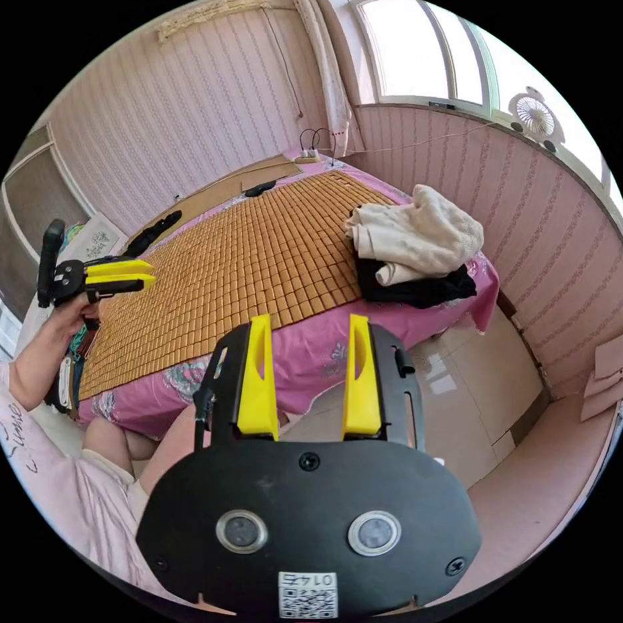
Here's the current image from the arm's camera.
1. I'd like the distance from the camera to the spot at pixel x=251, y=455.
1.7 inches
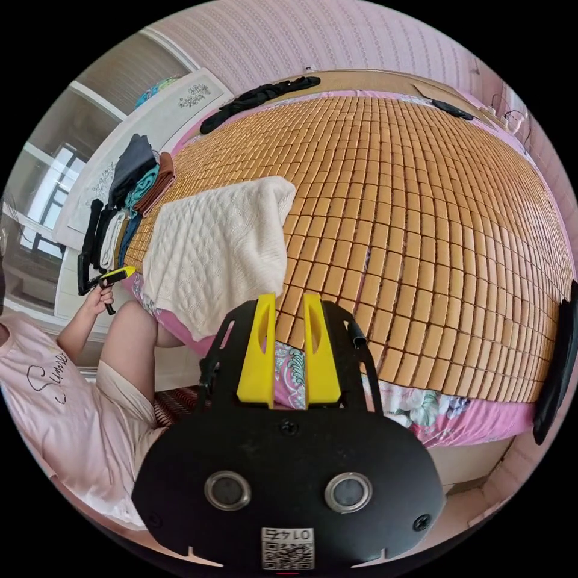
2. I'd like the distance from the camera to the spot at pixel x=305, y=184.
10.7 inches
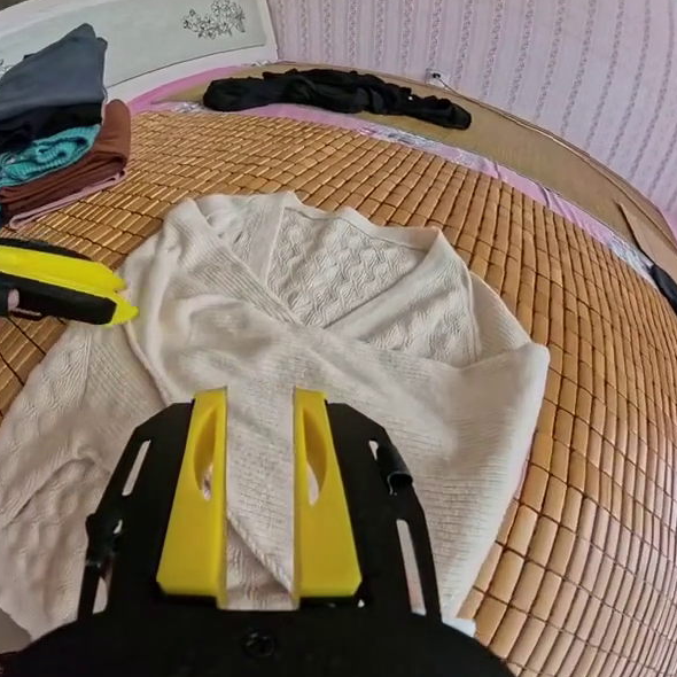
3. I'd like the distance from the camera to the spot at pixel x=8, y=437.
6.4 inches
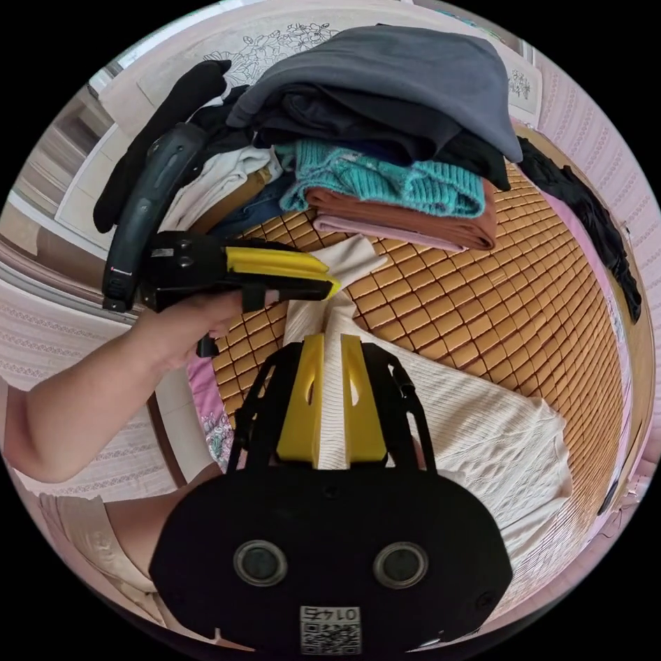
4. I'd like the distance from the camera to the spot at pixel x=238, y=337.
10.6 inches
